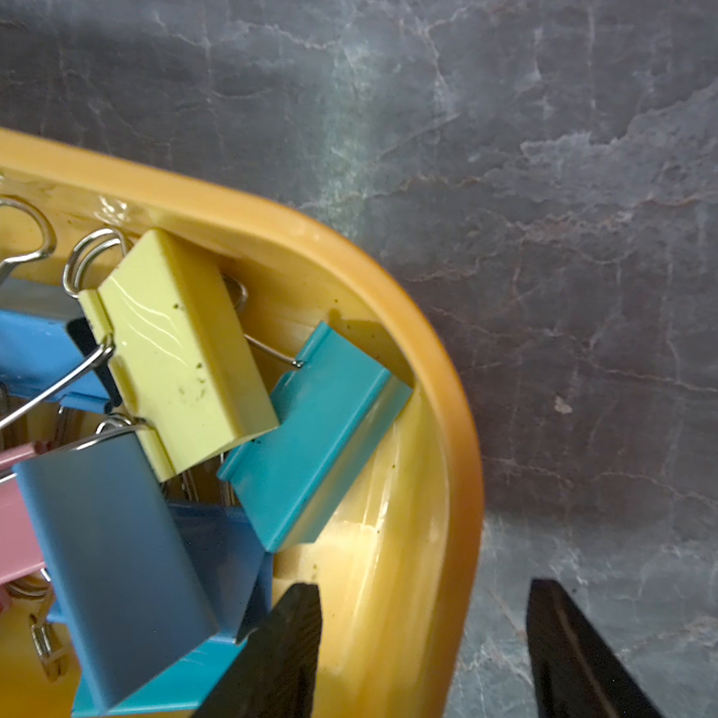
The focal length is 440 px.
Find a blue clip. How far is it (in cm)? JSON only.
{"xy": [340, 400], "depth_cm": 11.5}
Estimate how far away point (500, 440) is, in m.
0.140
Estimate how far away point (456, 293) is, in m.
0.136
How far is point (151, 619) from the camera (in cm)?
9.8
